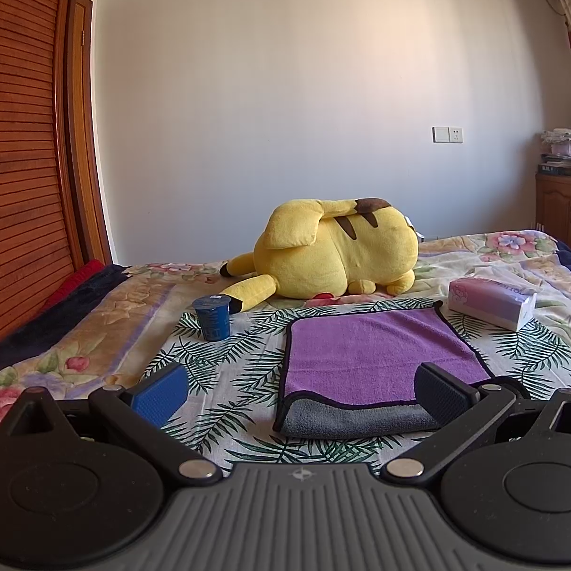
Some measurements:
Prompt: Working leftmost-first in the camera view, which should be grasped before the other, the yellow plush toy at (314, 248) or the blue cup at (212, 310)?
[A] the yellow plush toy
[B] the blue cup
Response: B

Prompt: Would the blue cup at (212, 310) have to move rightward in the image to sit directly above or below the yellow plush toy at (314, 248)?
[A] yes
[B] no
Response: A

